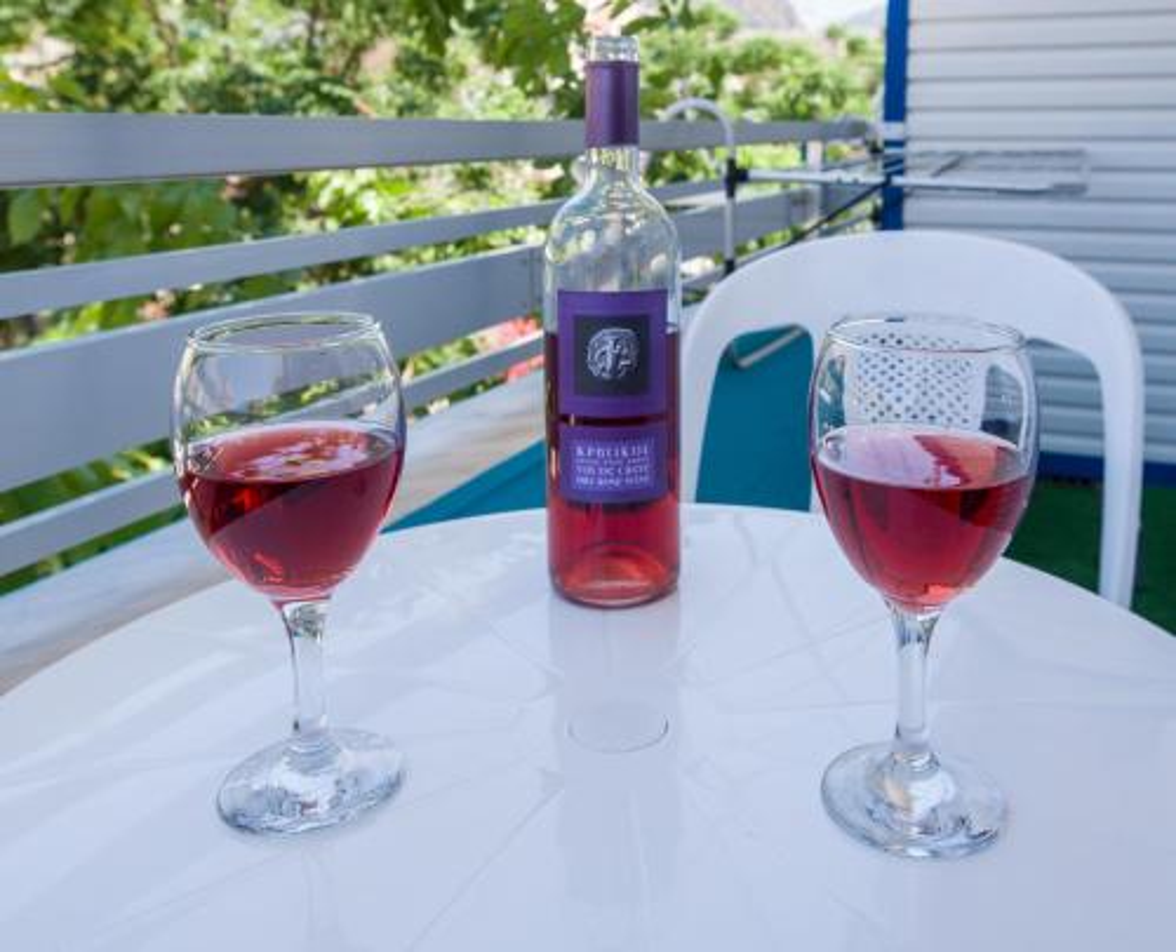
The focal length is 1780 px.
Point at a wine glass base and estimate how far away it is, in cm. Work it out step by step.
Position in the image: (311, 783)
Edges: (217, 805), (403, 760)
Size in pixels = sqrt((403 - 217)^2 + (805 - 760)^2) = 191 px
Real size: about 7.3 cm
Distance from the camera = focal length * real size / size in pixels = 1780 * 7.3 / 191 = 68.0 cm
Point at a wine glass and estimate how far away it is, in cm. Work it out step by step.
Position in the image: (918, 537)
Edges: (913, 852), (927, 316)
Size in pixels = sqrt((927 - 913)^2 + (852 - 316)^2) = 536 px
Real size: about 19.6 cm
Distance from the camera = focal length * real size / size in pixels = 1780 * 19.6 / 536 = 65.1 cm
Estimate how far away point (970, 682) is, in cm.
75.2
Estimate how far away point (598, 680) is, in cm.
75.9
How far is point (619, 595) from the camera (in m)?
0.833
